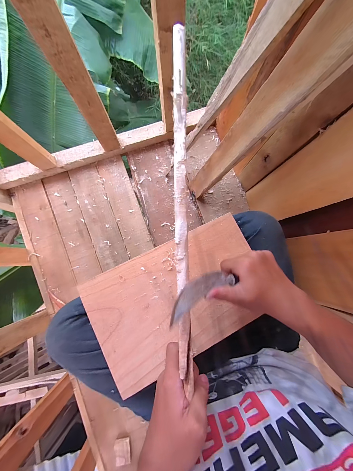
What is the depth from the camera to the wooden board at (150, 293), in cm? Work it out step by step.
Edge pixels: (91, 324), (249, 247)
True size across the view ≈ 32.9 cm
Size in the image = sqrt((249 - 91)^2 + (324 - 247)^2) = 176 px
Focal length ≈ 180 px
Distance = focal length * true size / size in the image = 180 * 32.9 / 176 = 33.6 cm
